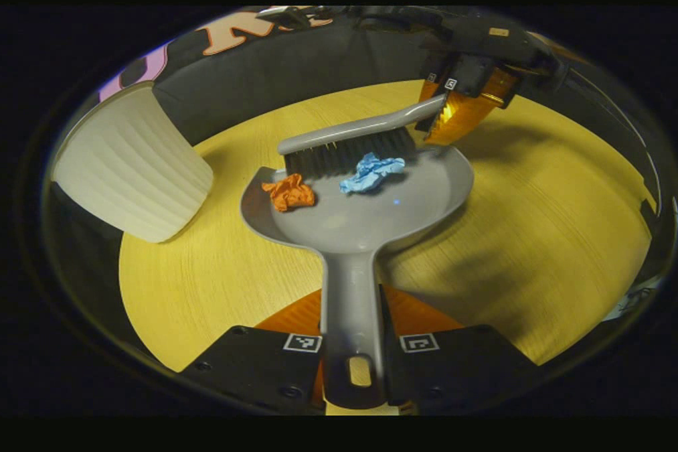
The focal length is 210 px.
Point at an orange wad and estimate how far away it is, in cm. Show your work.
Position in the image: (289, 192)
Edge pixels: (270, 200), (311, 187)
Size in pixels = sqrt((311 - 270)^2 + (200 - 187)^2) = 43 px
Actual size ≈ 4.5 cm
Depth = focal length * actual size / size in pixels = 210 * 4.5 / 43 = 22.0 cm
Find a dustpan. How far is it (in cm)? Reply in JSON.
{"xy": [361, 204], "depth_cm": 21.2}
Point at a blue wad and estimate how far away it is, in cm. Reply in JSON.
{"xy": [371, 173], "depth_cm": 20.4}
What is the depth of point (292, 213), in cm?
21.5
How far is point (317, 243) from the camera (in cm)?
19.1
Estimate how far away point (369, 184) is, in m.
0.202
